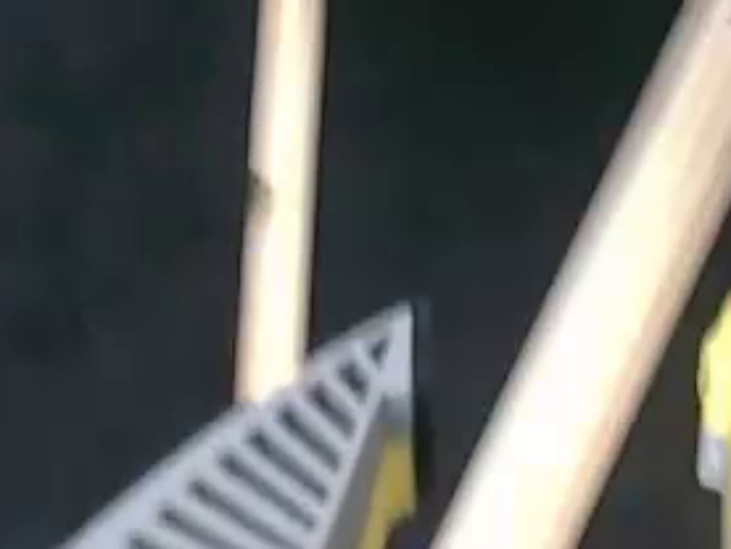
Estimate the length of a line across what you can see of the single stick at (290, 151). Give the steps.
Real size ~ 1.7 cm
Endpoints: (250, 149), (318, 154)
Size in the image = sqrt((318 - 250)**2 + (154 - 149)**2) = 68 px
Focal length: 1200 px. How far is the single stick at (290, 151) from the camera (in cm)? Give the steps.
Depth = focal length * real size / size in the image = 1200 * 1.7 / 68 = 30.0 cm
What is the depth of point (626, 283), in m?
0.301
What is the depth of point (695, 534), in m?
0.280
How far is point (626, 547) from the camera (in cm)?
27.8
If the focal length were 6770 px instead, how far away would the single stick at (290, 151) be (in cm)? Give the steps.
Depth = focal length * real size / size in the image = 6770 * 1.7 / 68 = 169.2 cm
